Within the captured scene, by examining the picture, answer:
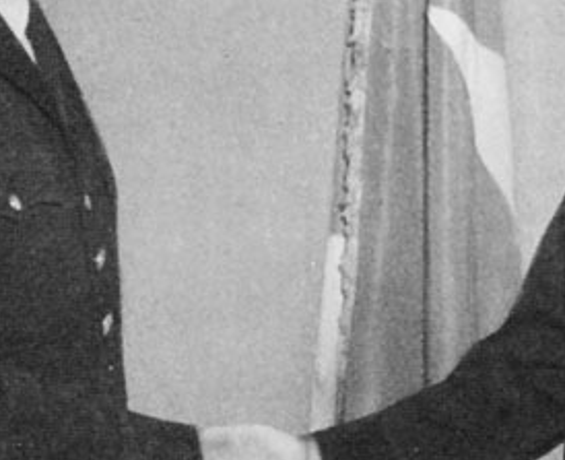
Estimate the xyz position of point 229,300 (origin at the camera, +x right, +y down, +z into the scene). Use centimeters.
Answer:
(-7, 10, 228)

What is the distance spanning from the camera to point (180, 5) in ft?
7.52

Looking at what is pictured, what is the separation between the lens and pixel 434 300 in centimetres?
226

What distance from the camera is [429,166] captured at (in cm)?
229

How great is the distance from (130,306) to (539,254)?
0.57 m

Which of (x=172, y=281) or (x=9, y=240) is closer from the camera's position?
(x=9, y=240)

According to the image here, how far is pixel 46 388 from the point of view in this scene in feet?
6.33

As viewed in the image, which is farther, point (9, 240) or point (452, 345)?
point (452, 345)

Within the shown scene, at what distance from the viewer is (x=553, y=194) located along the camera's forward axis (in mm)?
2225

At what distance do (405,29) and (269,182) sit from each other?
0.29m

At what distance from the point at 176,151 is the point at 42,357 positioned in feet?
1.49

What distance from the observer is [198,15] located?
2.30 m

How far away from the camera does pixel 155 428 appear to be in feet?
6.84

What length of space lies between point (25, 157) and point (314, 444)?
0.60m

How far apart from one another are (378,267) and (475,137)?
230 mm

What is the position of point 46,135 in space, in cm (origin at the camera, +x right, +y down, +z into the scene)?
(-28, -11, 194)

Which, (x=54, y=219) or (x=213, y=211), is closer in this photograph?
(x=54, y=219)

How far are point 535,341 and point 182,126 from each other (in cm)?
58

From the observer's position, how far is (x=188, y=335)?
2262 millimetres

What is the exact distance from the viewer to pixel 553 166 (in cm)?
223

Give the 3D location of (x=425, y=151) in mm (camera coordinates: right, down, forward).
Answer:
(204, -112, 2294)
